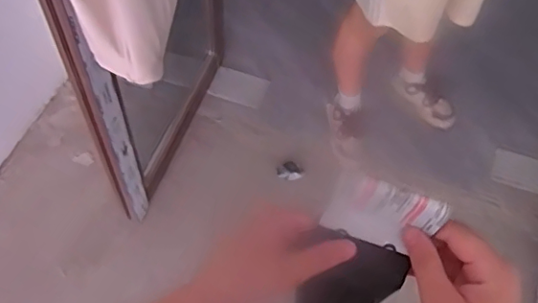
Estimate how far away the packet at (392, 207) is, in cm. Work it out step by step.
Edge pixels: (332, 195), (436, 232)
True size ≈ 7.4 cm
Apparent size = √((436 - 332)² + (232 - 195)²) = 110 px
Focal length ≈ 550 px
Depth = focal length × true size / apparent size = 550 × 7.4 / 110 = 37.0 cm
